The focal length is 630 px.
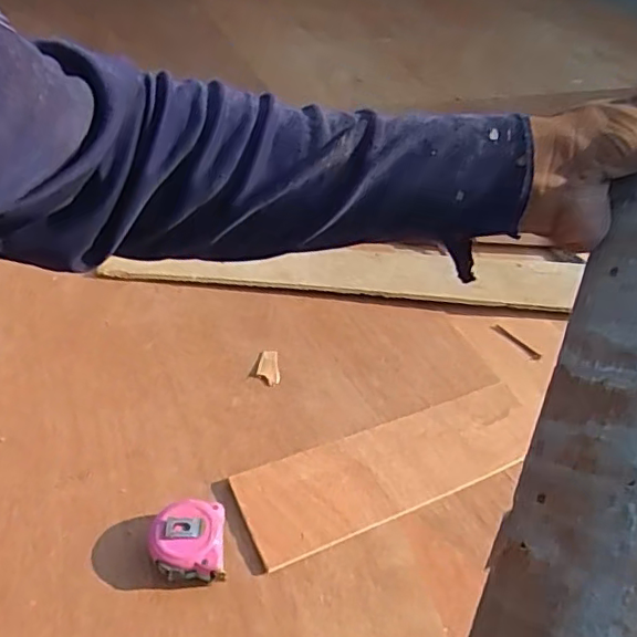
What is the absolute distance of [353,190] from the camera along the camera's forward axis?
0.32 meters

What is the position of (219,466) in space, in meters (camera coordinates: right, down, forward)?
(-0.100, 0.150, 0.635)

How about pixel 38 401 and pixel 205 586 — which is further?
pixel 38 401

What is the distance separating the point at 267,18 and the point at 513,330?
3.356 ft

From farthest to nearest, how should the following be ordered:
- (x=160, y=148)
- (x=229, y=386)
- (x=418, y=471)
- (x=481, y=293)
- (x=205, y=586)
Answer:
1. (x=481, y=293)
2. (x=229, y=386)
3. (x=418, y=471)
4. (x=205, y=586)
5. (x=160, y=148)

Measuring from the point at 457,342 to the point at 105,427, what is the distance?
0.43 metres

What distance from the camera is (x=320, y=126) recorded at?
322 millimetres

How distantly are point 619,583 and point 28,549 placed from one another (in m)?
0.49

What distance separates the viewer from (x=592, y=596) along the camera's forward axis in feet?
0.95

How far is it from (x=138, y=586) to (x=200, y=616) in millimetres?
61

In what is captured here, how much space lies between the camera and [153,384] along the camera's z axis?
70.6 centimetres

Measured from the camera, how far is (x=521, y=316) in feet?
2.70

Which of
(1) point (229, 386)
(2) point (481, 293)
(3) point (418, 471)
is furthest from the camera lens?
(2) point (481, 293)

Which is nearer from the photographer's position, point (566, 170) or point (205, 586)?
point (566, 170)

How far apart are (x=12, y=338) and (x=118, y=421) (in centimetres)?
18.2

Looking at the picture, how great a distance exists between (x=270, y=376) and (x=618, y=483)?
0.47 meters

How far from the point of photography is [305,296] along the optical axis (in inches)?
32.31

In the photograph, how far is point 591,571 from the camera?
11.59 inches

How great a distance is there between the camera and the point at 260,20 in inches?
57.47

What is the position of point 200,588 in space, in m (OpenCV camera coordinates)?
(-0.103, 0.236, 0.547)

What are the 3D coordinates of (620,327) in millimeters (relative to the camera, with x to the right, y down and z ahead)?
(157, 5, 325)

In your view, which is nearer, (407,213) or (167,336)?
(407,213)

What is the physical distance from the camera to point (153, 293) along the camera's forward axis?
2.619 ft
